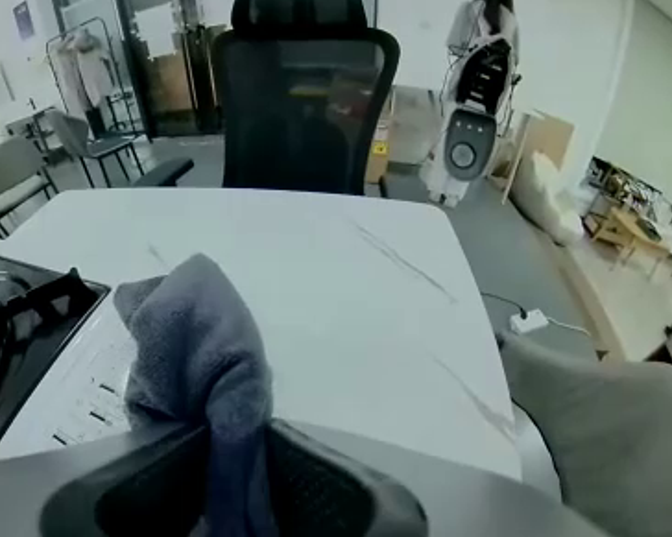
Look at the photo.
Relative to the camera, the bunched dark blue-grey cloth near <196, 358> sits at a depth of 9 centimeters.
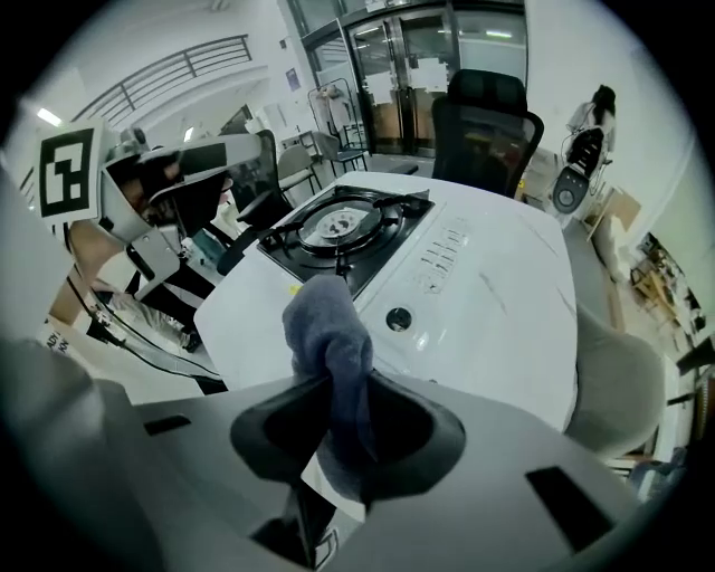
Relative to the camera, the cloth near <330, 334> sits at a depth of 10 centimeters.
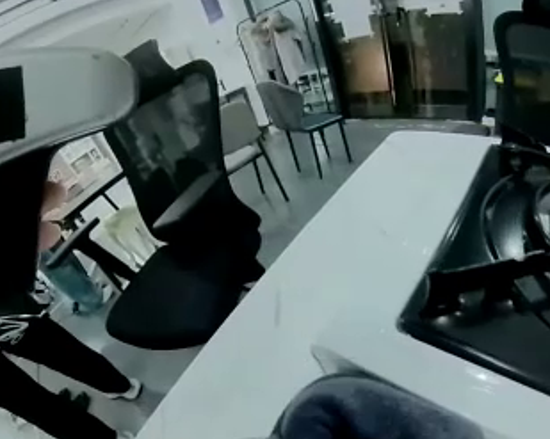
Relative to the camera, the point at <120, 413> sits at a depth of 101 centimeters.
